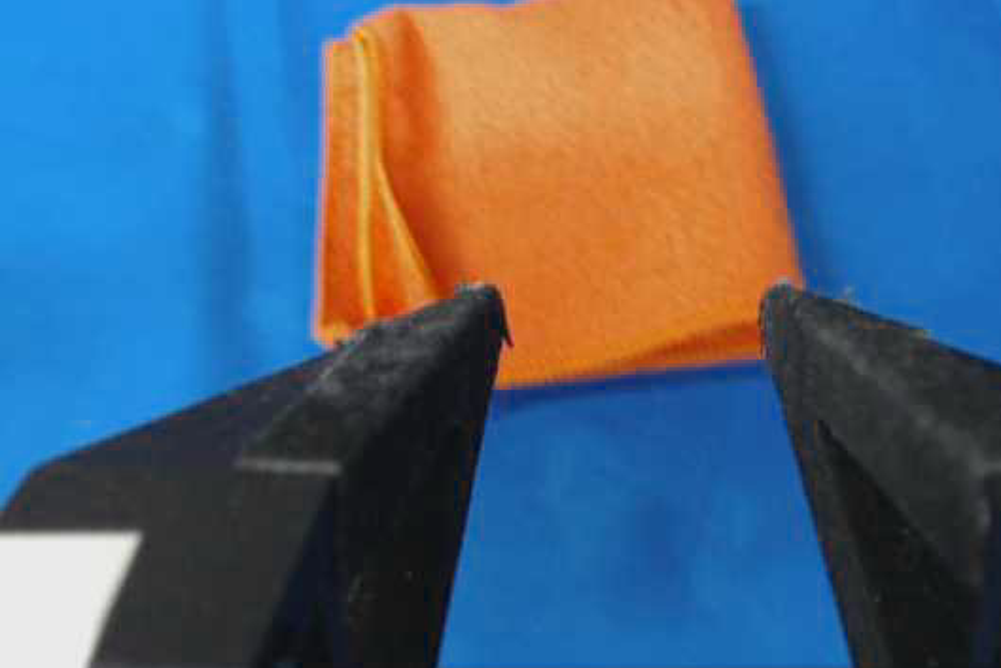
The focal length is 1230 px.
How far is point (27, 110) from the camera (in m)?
0.419
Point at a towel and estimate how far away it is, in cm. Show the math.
Location: (564, 148)
Endpoints: (320, 214), (773, 157)
Span in pixels = sqrt((773 - 320)^2 + (214 - 157)^2) = 457 px
Physical span ≈ 13.8 cm
Depth = focal length * physical span / span in pixels = 1230 * 13.8 / 457 = 37.1 cm
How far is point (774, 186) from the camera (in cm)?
37.3
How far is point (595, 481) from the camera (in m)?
0.344
